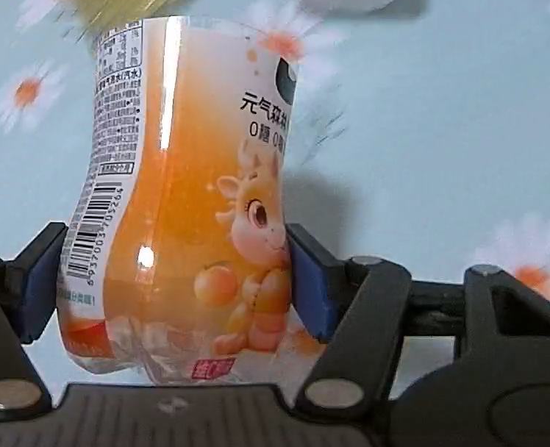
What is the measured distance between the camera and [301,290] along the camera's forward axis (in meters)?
0.121

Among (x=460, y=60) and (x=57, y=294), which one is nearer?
(x=57, y=294)

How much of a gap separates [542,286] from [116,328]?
17.1 cm

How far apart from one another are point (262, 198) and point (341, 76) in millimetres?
133

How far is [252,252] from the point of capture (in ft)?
0.384

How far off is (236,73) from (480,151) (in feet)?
0.464

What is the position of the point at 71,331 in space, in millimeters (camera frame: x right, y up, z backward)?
(-43, -25, -113)

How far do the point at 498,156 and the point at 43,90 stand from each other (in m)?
0.219

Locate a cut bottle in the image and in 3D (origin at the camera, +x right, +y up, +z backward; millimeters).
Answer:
[185, 198], at (-18, 5, -113)

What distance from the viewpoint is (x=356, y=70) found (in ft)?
0.775

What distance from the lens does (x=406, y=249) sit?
0.710ft

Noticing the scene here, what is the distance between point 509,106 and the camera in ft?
0.736

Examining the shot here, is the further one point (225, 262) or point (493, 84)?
point (493, 84)

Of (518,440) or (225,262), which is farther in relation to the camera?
(225,262)

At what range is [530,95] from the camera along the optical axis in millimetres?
224

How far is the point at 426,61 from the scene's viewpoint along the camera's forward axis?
9.20 inches

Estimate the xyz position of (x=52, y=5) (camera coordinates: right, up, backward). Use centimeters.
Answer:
(-12.1, 11.8, -26.6)

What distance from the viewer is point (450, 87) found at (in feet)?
0.753
